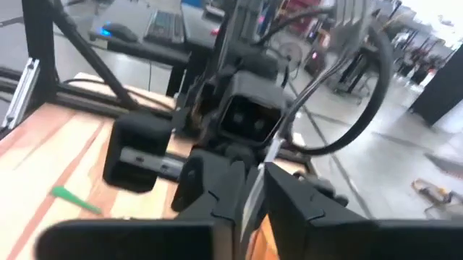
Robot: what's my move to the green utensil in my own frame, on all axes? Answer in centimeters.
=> Left: 31.7 cm, down: 19.3 cm, forward: 25.3 cm.
